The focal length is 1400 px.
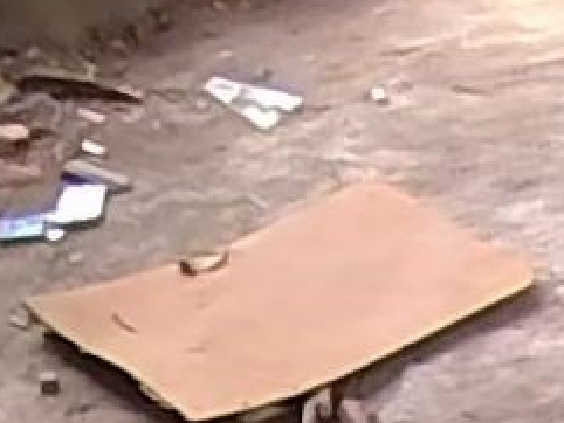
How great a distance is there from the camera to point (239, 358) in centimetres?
169.7

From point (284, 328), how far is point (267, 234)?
0.828 feet

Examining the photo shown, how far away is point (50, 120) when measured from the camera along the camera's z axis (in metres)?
2.346

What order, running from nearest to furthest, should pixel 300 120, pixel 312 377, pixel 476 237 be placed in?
1. pixel 312 377
2. pixel 476 237
3. pixel 300 120

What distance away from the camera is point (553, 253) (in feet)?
6.182

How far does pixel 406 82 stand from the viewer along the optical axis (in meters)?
2.429

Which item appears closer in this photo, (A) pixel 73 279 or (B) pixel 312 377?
(B) pixel 312 377

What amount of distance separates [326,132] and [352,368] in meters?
0.676

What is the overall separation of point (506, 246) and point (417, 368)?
0.973 ft

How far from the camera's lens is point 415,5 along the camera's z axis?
8.395ft

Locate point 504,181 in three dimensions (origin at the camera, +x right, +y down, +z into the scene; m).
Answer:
(0.329, -0.045, 2.068)

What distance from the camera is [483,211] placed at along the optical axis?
200.9cm

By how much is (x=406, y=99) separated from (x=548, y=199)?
17.20 inches

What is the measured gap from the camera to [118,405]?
1.654m

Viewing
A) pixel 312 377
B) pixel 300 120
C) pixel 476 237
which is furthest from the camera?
pixel 300 120

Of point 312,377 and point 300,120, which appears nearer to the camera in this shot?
point 312,377

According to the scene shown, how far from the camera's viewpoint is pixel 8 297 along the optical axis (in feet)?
6.173

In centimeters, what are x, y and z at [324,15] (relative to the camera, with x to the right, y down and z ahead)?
(7.9, -36.6, 263.0)

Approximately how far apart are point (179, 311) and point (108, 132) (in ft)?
2.069

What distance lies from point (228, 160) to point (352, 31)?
53.4cm

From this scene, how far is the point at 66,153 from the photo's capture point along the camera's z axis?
7.369ft

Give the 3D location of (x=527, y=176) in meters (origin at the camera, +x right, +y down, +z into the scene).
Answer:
(0.367, -0.053, 2.081)
